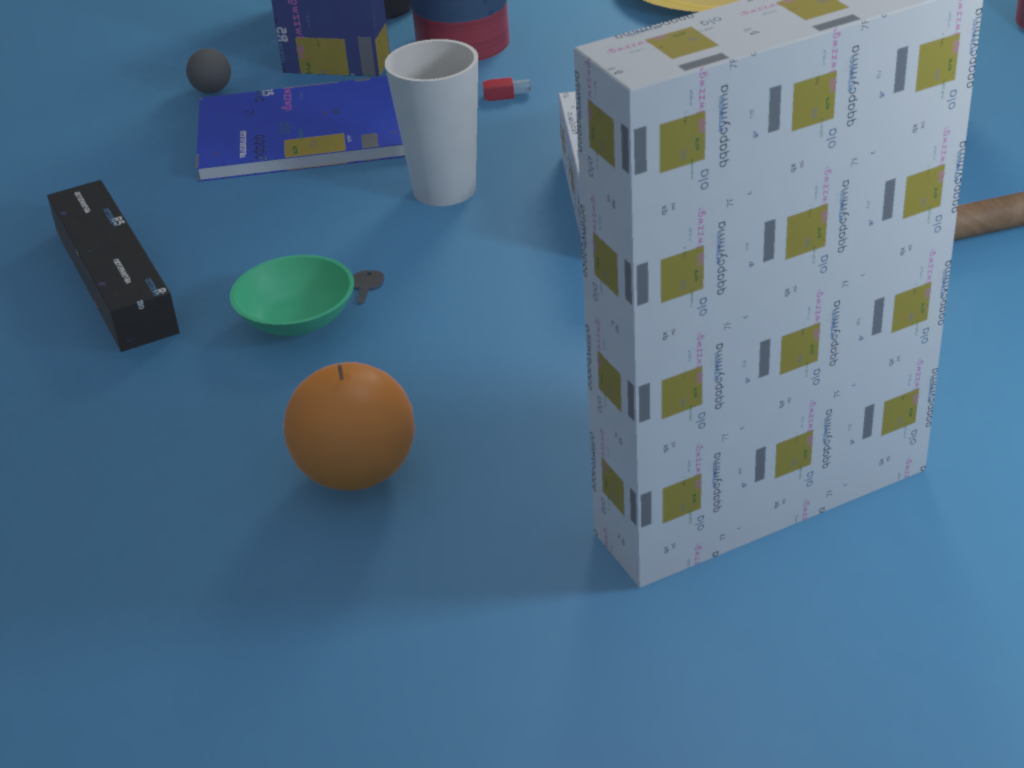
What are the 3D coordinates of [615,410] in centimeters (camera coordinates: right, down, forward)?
(5.5, 1.4, 85.1)

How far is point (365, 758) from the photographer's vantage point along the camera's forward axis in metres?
0.819

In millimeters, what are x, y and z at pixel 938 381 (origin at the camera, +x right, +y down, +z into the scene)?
(278, -2, 1037)

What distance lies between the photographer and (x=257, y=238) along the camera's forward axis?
4.046ft

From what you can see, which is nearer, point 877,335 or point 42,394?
point 877,335

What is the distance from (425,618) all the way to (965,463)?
0.345 meters

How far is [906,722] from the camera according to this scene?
0.815 meters

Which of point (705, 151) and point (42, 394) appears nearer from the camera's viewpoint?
point (705, 151)

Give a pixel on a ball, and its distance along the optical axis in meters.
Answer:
(208, 70), 1.410 meters

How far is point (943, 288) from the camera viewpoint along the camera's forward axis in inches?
34.89

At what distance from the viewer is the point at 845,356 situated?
34.60 inches

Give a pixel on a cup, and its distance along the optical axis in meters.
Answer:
(437, 117), 1.199 meters

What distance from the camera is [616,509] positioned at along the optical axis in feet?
2.943

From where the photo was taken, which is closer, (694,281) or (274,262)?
(694,281)

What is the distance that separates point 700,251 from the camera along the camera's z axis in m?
0.787

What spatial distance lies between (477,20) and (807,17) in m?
0.708

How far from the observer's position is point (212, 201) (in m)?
1.283

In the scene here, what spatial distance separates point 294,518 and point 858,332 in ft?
1.164
